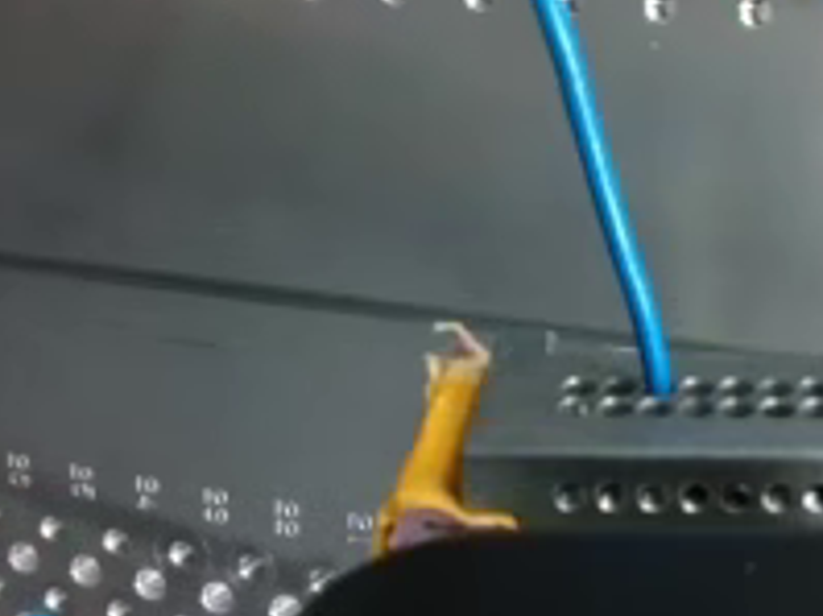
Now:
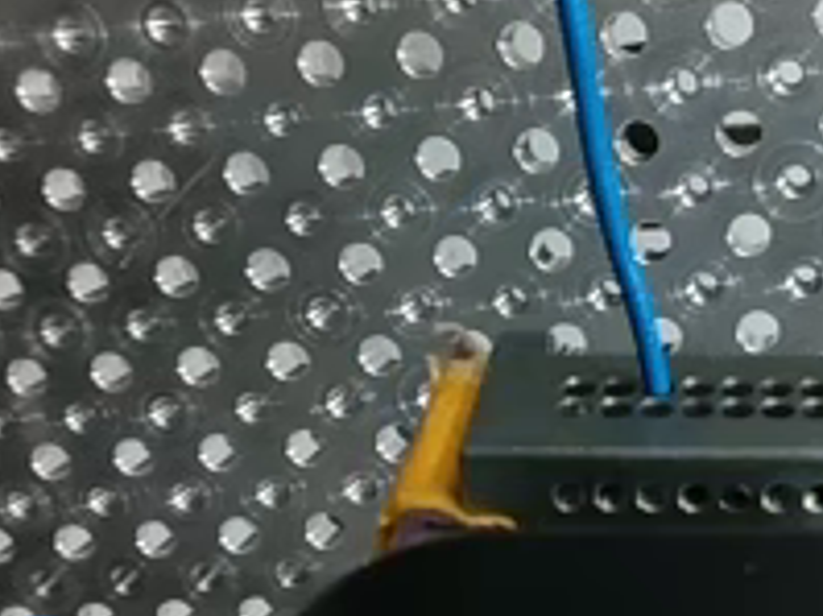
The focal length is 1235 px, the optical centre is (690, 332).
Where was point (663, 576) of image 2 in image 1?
on the gripper
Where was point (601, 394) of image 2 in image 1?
on the gripper
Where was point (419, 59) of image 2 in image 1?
out of view
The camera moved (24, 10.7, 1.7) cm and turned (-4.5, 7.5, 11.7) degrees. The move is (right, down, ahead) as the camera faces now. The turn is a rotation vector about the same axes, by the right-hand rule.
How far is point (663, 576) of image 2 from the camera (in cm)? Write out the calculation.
Match in image 1: it moves with the camera, so can't triangulate
Depth: about 8.4 cm
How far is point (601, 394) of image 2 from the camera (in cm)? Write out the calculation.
Match in image 1: it moves with the camera, so can't triangulate
Depth: about 12.2 cm
